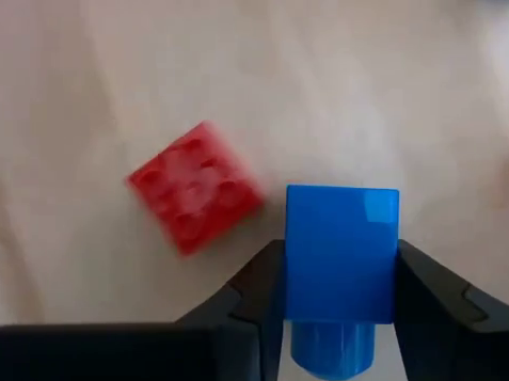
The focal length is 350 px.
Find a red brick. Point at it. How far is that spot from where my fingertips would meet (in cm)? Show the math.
Where the fingertips would meet: pixel (338, 252), depth ≈ 10.9 cm
Red brick: pixel (193, 187), depth ≈ 10.7 cm
Forward = object depth - fingertip depth = 10.7 - 10.9 = -0.2 cm
Right of the fingertips ≈ -4.5 cm
Down from the fingertips ≈ -2.0 cm
Straight-line distance = √(forward² + right² + down²) = √((-0.2)² + (-4.5)² + (-2.0)²) = 4.9 cm
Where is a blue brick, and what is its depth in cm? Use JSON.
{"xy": [342, 252], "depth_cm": 9.2}
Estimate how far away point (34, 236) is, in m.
0.123
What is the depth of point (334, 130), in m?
0.130
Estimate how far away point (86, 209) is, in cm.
12.4
